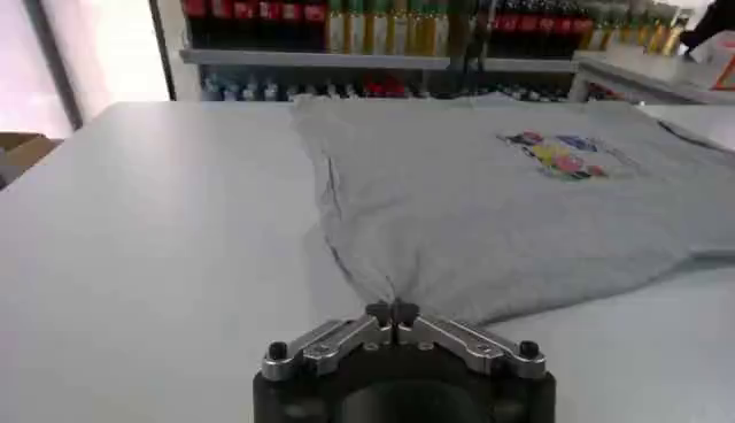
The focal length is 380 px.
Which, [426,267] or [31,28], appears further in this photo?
[31,28]

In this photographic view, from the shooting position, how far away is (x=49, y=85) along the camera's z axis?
5.588ft

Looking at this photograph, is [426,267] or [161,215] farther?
[161,215]

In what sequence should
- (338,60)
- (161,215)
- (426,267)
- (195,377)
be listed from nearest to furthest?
(195,377) < (426,267) < (161,215) < (338,60)

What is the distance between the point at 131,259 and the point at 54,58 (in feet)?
6.35

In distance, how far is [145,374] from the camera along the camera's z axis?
0.641ft

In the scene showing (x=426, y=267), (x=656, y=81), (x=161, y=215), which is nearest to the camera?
(x=426, y=267)

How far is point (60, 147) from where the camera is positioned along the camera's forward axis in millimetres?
412

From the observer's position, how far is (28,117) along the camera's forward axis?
5.791 feet

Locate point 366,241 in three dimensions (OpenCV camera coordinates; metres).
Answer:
(-0.001, 0.020, 0.301)

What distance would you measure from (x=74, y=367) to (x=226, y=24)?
122.9cm

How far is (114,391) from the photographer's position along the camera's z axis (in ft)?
0.61

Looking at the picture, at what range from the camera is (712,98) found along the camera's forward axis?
86.7 cm

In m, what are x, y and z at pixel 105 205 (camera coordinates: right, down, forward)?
(-0.227, -0.010, 0.324)

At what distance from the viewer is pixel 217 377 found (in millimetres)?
197

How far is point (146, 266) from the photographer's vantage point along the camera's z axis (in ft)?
0.87

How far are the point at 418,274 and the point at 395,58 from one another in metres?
1.17

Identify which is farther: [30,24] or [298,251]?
[30,24]

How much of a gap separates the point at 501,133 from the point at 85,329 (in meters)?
0.49

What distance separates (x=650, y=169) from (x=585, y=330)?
32.0 cm

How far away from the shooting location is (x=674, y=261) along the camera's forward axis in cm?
29.9

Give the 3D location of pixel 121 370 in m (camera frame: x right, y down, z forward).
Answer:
(-0.129, 0.080, 0.196)

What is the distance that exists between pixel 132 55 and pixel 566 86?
1926 millimetres
